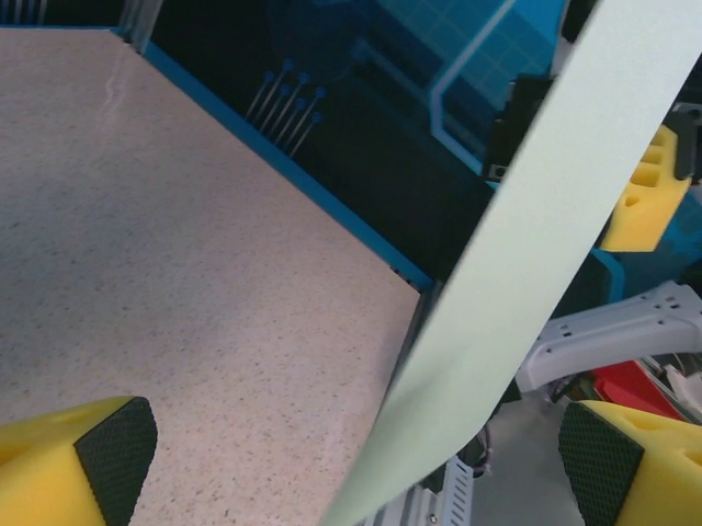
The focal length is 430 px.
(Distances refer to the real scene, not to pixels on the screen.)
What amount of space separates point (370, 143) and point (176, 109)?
327 mm

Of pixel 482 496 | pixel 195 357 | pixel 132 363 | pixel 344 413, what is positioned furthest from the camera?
pixel 482 496

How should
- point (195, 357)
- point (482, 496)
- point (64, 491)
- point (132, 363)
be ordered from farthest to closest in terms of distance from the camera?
point (482, 496) → point (195, 357) → point (132, 363) → point (64, 491)

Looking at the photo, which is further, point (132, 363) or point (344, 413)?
point (344, 413)

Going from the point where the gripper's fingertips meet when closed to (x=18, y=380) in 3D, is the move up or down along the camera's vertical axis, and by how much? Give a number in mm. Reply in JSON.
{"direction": "down", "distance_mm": 57}

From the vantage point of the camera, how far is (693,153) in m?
0.170

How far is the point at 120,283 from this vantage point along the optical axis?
16.91 inches

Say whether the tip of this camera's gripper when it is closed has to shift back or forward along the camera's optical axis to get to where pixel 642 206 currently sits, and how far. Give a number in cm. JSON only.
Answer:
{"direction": "forward", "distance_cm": 6.7}

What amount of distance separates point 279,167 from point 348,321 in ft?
1.116

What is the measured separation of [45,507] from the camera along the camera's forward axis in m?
0.062

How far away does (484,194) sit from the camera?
733 mm

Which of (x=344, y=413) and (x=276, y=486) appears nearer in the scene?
(x=276, y=486)

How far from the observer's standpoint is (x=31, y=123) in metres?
0.494

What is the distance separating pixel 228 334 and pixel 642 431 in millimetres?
438

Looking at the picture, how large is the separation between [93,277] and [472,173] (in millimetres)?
577

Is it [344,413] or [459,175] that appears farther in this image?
[459,175]

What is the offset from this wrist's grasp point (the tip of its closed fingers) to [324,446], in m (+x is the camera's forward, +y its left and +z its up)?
(0.353, 0.029, -0.159)

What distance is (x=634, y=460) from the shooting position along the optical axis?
0.227 ft

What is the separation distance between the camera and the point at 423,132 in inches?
28.34

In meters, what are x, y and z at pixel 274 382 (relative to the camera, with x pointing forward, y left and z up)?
(0.462, 0.082, -0.131)

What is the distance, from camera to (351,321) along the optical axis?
1.978ft

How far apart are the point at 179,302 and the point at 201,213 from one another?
155mm

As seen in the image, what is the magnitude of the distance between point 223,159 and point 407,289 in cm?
37.3

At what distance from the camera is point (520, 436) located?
2.168 ft

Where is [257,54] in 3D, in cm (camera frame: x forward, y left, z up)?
(75.2, 16.6, 36.9)

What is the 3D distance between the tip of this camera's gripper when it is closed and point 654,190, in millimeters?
148

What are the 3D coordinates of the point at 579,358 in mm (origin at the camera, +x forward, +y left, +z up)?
(448, -242, -102)
